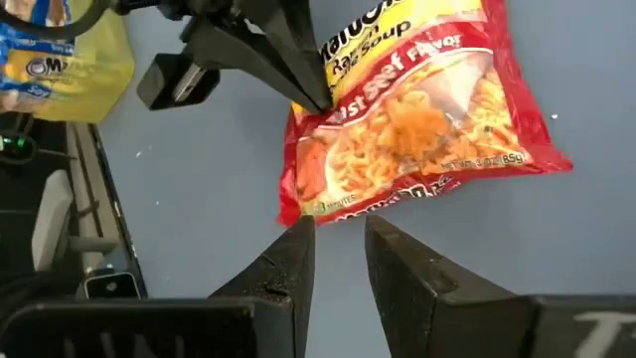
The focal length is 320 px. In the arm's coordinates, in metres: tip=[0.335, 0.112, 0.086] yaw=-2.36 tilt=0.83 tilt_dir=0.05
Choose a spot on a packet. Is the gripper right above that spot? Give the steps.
Packet: pixel (431, 124)
Spot straight below the gripper: (435, 230)
Offset right in the image ≈ 0.013 m
Offset up in the image ≈ 0.047 m
Image right, in the arm's axes = (cos(yaw), sin(yaw)) = (cos(-2.36), sin(-2.36)) = (-0.710, -0.704)
Image up, in the arm's axes = (-sin(yaw), cos(yaw)) = (0.704, -0.710)
Move = offset right × image right + offset up × image up = 0.013 × (-0.710, -0.704) + 0.047 × (0.704, -0.710) = (0.024, -0.043) m
Target = tip + move = (0.335, 0.112) + (0.024, -0.043) = (0.359, 0.069) m
Distance to move = √(0.024² + (-0.043)²) = 0.049 m
Lined up (within 0.02 m)? 0.049 ≥ 0.02, so no
